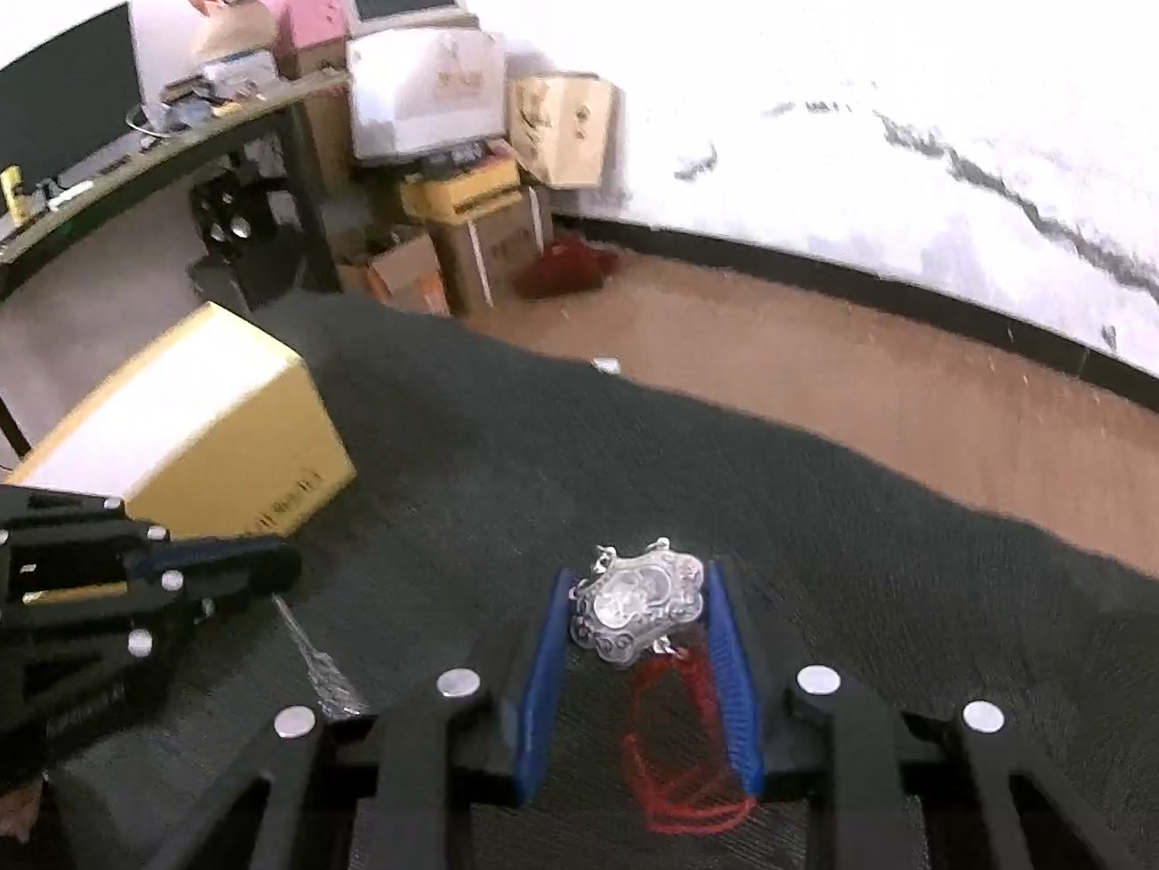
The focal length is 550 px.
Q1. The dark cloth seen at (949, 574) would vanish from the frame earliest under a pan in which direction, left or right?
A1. Left.

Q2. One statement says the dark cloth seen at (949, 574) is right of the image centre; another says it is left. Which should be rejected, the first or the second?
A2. The second.

